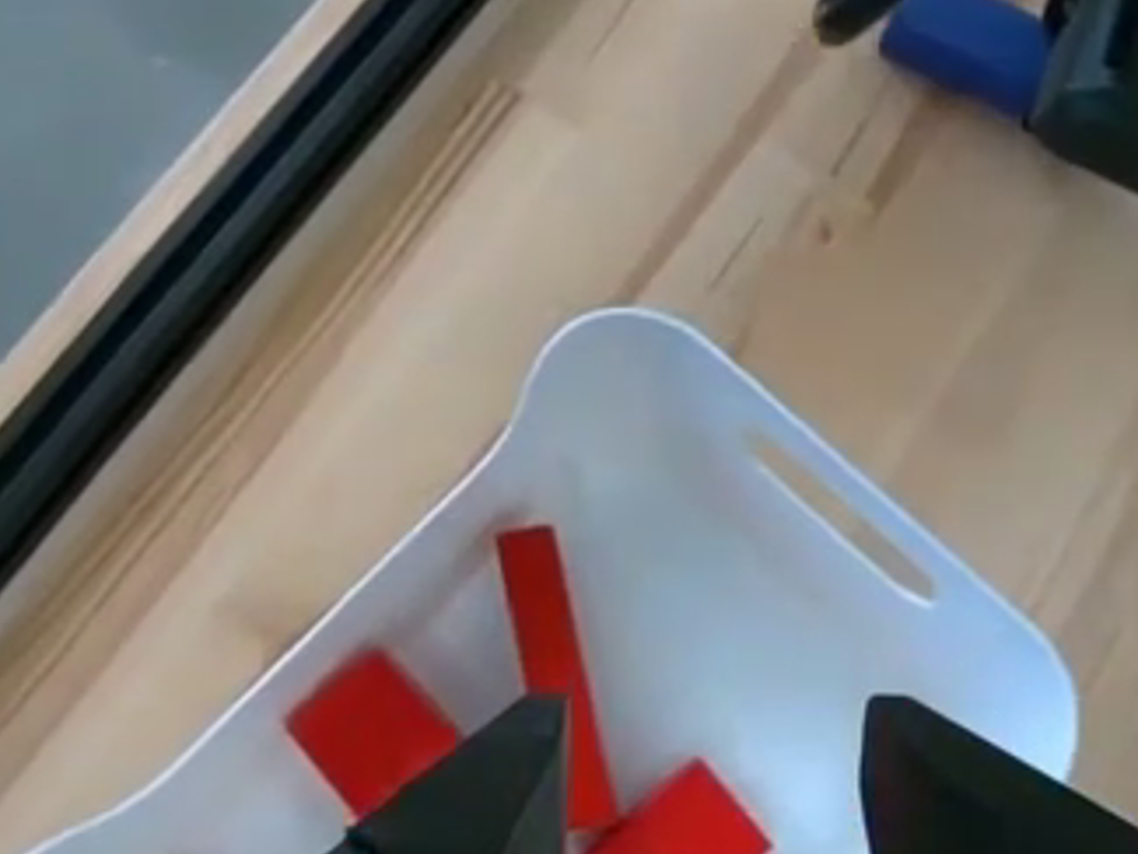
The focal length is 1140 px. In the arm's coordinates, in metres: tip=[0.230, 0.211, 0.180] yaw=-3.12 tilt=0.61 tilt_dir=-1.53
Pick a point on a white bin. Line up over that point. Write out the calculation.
White bin: at (751, 628)
Going straight down, the gripper lands at: (685, 821)
Error right in the picture ≈ 0.019 m
Error up in the picture ≈ 0.052 m
Picture right, in the arm's axes = (cos(yaw), sin(yaw)) = (cos(-3.12), sin(-3.12)) = (-1.000, -0.022)
Picture up, in the arm's axes = (-sin(yaw), cos(yaw)) = (0.022, -1.000)
Move = error right * picture right + error up * picture up = 0.019 * (-1.000, -0.022) + 0.052 * (0.022, -1.000) = (-0.018, -0.052) m
Target = tip + move = (0.230, 0.211) + (-0.018, -0.052) = (0.212, 0.159) m
Distance to move = sqrt((-0.018)^2 + (-0.052)^2) = 0.055 m
Lined up already (within 0.02 m)? 0.055 >= 0.02, so no
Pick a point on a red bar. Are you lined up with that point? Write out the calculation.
Red bar: at (369, 726)
Going straight down, the gripper lands at: (685, 821)
Error right in the picture ≈ -0.077 m
Error up in the picture ≈ 0.022 m
Picture right, in the arm's axes = (cos(yaw), sin(yaw)) = (cos(-3.12), sin(-3.12)) = (-1.000, -0.022)
Picture up, in the arm's axes = (-sin(yaw), cos(yaw)) = (0.022, -1.000)
Move = error right * picture right + error up * picture up = -0.077 * (-1.000, -0.022) + 0.022 * (0.022, -1.000) = (0.077, -0.020) m
Target = tip + move = (0.230, 0.211) + (0.077, -0.020) = (0.307, 0.191) m
Distance to move = sqrt(0.077^2 + (-0.020)^2) = 0.080 m
Lined up (within 0.02 m)? 0.080 >= 0.02, so no
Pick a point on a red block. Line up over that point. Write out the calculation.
Red block: at (547, 649)
Going straight down, the gripper lands at: (685, 821)
Error right in the picture ≈ -0.035 m
Error up in the picture ≈ 0.045 m
Picture right, in the arm's axes = (cos(yaw), sin(yaw)) = (cos(-3.12), sin(-3.12)) = (-1.000, -0.022)
Picture up, in the arm's axes = (-sin(yaw), cos(yaw)) = (0.022, -1.000)
Move = error right * picture right + error up * picture up = -0.035 * (-1.000, -0.022) + 0.045 * (0.022, -1.000) = (0.036, -0.044) m
Target = tip + move = (0.230, 0.211) + (0.036, -0.044) = (0.266, 0.167) m
Distance to move = sqrt(0.036^2 + (-0.044)^2) = 0.057 m
Lined up already (within 0.02 m)? 0.057 >= 0.02, so no
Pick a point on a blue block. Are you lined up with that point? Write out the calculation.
Blue block: at (961, 36)
Going straight down, the gripper lands at: (685, 821)
Error right in the picture ≈ 0.085 m
Error up in the picture ≈ 0.228 m
Picture right, in the arm's axes = (cos(yaw), sin(yaw)) = (cos(-3.12), sin(-3.12)) = (-1.000, -0.022)
Picture up, in the arm's axes = (-sin(yaw), cos(yaw)) = (0.022, -1.000)
Move = error right * picture right + error up * picture up = 0.085 * (-1.000, -0.022) + 0.228 * (0.022, -1.000) = (-0.080, -0.230) m
Target = tip + move = (0.230, 0.211) + (-0.080, -0.230) = (0.150, -0.019) m
Distance to move = sqrt((-0.080)^2 + (-0.230)^2) = 0.244 m
Lined up (within 0.02 m)? 0.244 >= 0.02, so no
